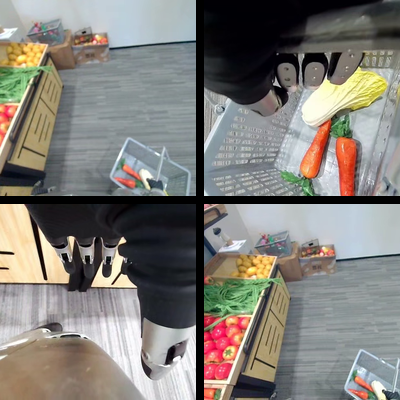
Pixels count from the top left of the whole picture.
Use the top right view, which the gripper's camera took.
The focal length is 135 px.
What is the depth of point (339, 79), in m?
0.102
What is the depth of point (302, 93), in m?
0.387
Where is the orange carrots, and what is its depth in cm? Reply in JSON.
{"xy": [316, 146], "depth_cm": 30.3}
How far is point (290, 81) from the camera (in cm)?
10.1
